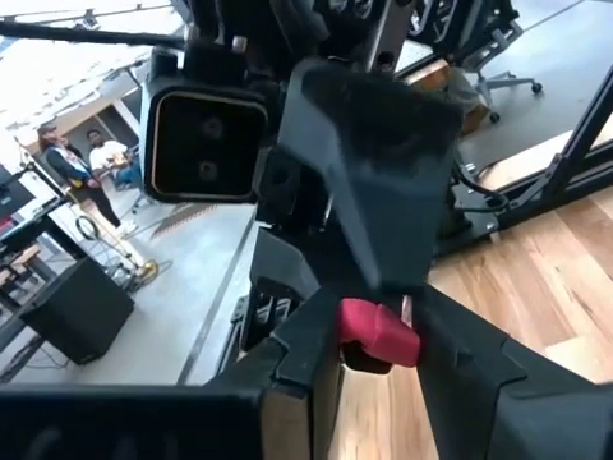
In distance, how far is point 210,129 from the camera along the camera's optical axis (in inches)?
6.86

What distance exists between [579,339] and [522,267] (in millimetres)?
121

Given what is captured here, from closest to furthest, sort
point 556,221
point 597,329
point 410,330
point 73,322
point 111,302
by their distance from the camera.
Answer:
point 410,330
point 597,329
point 556,221
point 73,322
point 111,302

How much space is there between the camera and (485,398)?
0.202 ft

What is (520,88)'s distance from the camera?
297.4 centimetres

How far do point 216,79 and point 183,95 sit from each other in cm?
1.6

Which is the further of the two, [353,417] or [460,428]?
[353,417]

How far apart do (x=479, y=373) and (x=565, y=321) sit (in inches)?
15.64

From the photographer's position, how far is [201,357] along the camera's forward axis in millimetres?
2433

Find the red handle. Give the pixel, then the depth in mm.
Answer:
(381, 335), 91 mm

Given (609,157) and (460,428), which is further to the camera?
(609,157)

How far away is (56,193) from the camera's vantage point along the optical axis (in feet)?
13.31

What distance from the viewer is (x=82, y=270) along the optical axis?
3328 mm

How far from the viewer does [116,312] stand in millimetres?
3429

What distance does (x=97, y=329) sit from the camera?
3200mm

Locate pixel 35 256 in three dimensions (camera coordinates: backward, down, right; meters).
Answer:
(-3.582, 0.215, -2.221)

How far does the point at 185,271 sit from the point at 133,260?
752 mm

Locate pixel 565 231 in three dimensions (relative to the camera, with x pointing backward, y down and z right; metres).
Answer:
(-0.471, 0.002, 0.312)
